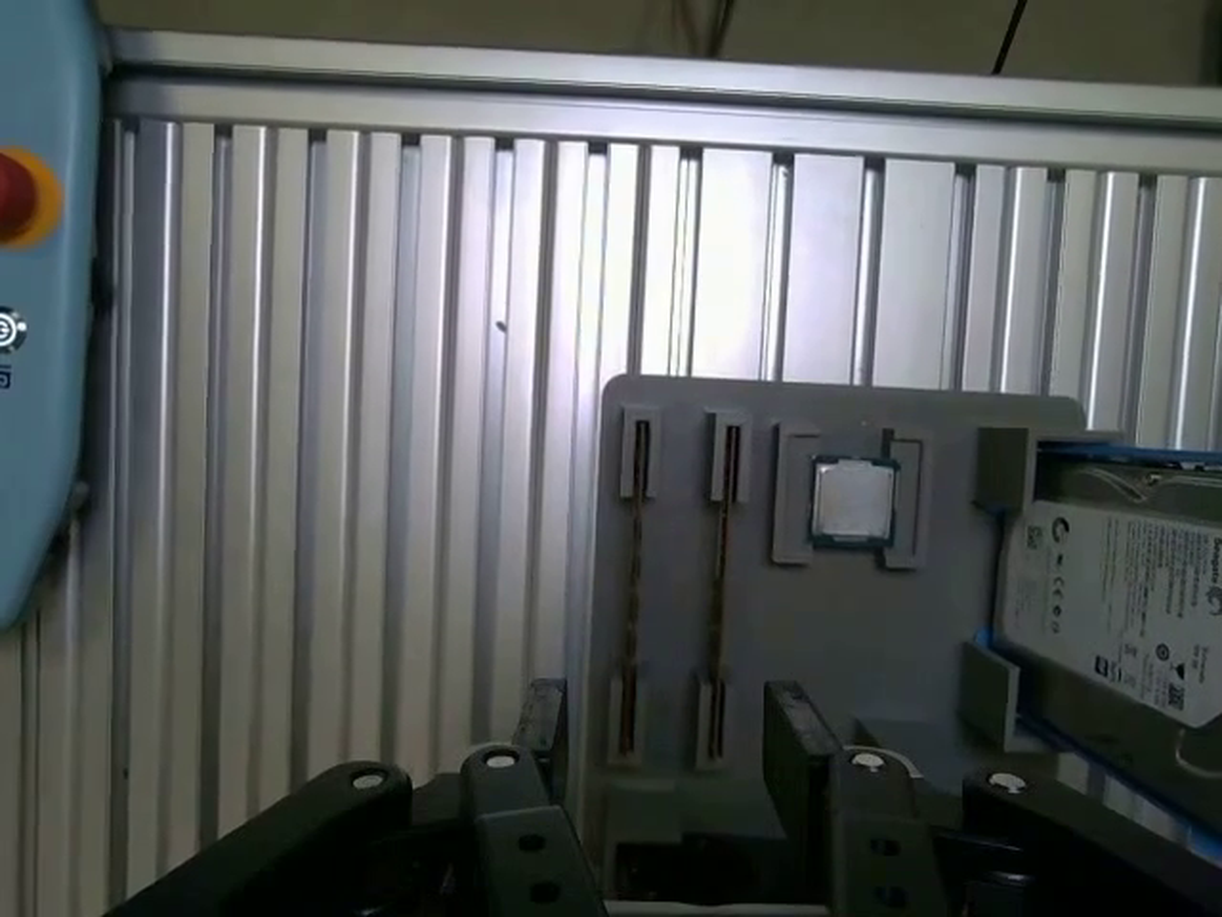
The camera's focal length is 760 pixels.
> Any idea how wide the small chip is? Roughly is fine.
3 centimeters
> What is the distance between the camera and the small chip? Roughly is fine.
31 centimeters
